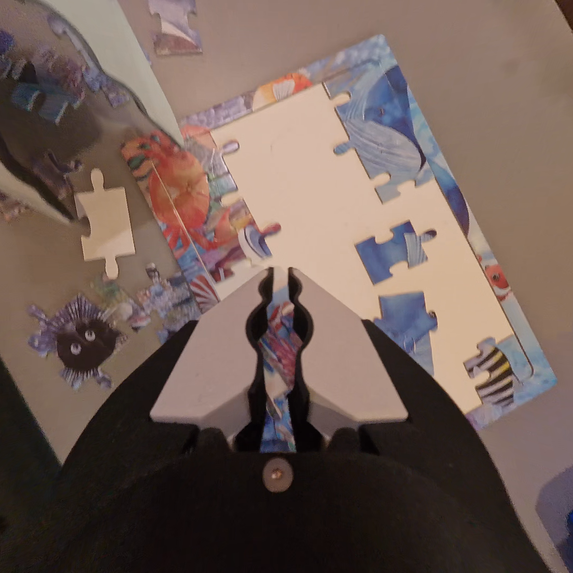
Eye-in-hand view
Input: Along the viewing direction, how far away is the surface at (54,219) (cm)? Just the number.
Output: 17.9
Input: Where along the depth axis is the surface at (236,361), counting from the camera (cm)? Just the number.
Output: 7.7
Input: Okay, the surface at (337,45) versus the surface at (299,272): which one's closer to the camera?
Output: surface at (299,272)
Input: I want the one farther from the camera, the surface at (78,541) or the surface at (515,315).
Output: surface at (515,315)
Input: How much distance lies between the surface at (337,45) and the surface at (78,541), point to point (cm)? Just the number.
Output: 28.9
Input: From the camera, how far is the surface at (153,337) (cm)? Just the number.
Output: 17.9
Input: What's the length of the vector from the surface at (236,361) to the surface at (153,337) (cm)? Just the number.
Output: 12.9
